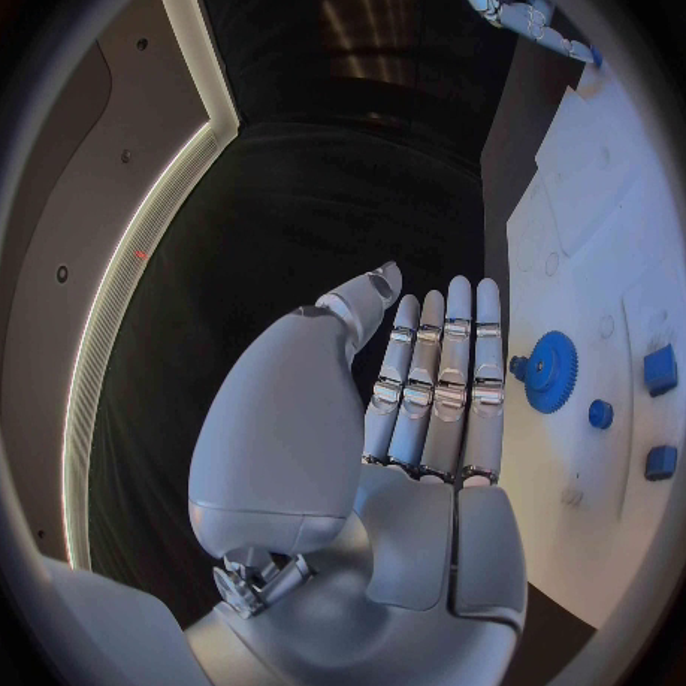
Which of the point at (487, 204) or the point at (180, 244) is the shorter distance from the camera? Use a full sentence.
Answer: From the camera's viewpoint, the closer of the point at (487, 204) and the point at (180, 244) is the point at (487, 204).
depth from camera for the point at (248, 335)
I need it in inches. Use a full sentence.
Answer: Seen from the camera, the point at (248, 335) lies at a depth of 24.6 inches.
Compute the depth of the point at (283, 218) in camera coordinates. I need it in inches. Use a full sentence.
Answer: As far as I can tell, the point at (283, 218) is 28.9 inches from the camera.
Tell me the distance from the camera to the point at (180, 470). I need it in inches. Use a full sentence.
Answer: The point at (180, 470) sits 21.8 inches from the camera.
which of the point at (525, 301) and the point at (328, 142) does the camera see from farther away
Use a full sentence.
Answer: As for the point at (525, 301) and the point at (328, 142), the farther away is the point at (328, 142).
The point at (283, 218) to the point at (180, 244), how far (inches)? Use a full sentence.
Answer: distance from the point at (283, 218) to the point at (180, 244) is roughly 24.7 inches
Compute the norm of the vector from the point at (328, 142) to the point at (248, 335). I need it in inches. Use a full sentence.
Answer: The point at (328, 142) and the point at (248, 335) sit about 33.7 inches from each other.
